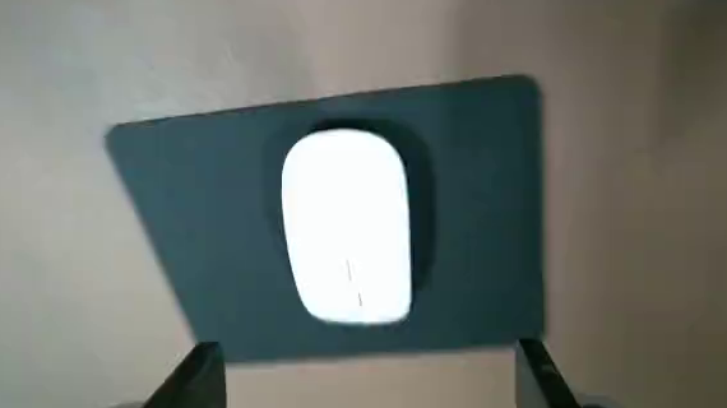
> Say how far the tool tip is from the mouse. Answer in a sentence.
The gap is 3.5 inches.
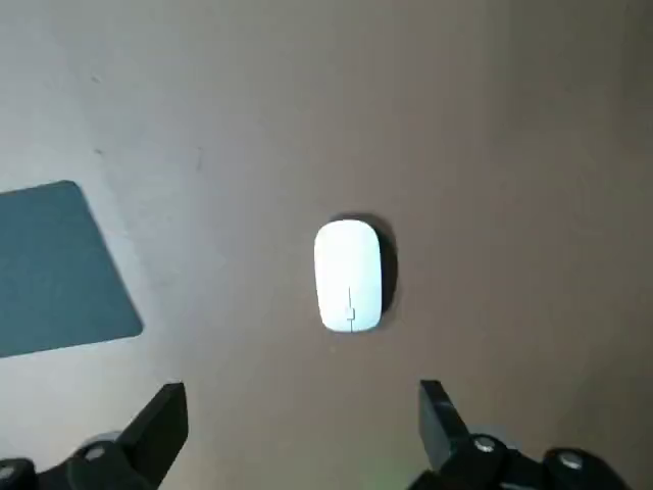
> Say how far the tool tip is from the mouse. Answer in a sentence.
The gap is 8.2 inches.
